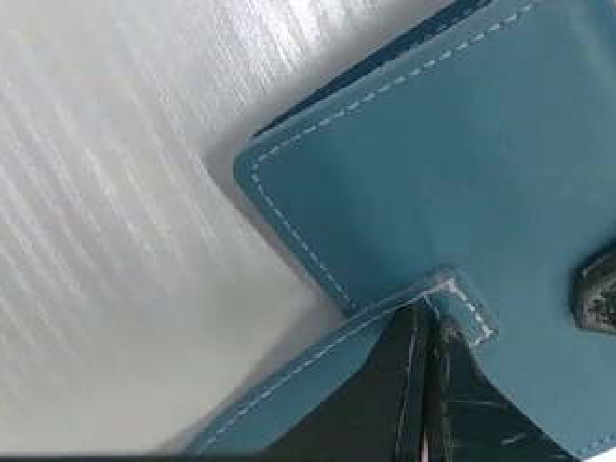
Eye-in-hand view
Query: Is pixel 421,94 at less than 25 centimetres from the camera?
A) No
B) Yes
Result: B
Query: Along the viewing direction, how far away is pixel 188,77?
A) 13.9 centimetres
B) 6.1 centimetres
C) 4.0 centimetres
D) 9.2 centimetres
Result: A
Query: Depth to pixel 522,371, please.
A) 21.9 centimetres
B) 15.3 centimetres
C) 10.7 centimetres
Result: B
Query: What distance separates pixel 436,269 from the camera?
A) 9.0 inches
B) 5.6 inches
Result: B
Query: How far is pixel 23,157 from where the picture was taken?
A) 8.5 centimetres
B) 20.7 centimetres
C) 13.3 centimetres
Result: C
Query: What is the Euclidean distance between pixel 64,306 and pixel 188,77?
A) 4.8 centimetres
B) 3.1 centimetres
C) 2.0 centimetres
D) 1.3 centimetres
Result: A
